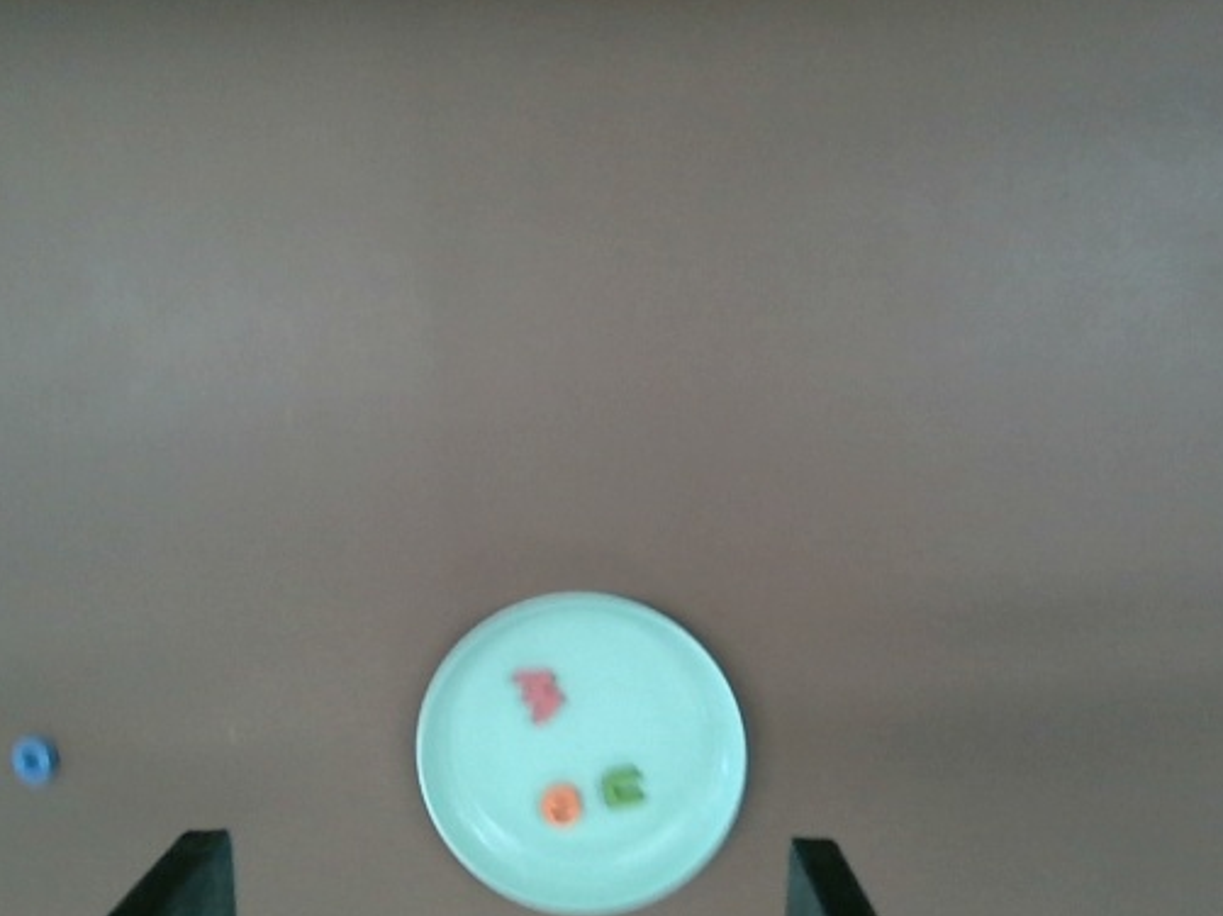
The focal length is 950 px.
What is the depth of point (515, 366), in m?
0.569
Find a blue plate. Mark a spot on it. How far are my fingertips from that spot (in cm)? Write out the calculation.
Where the fingertips would meet: pixel (518, 858), depth ~ 16.4 cm
Blue plate: pixel (583, 749), depth ~ 58.8 cm
Forward = object depth - fingertip depth = 58.8 - 16.4 = 42.4 cm
Right of the fingertips ~ 1.2 cm
Down from the fingertips ~ 8.6 cm
Distance = sqrt(forward**2 + right**2 + down**2) = sqrt(42.4**2 + 1.2**2 + 8.6**2) = 43.3 cm
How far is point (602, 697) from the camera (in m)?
0.583
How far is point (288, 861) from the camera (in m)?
0.609
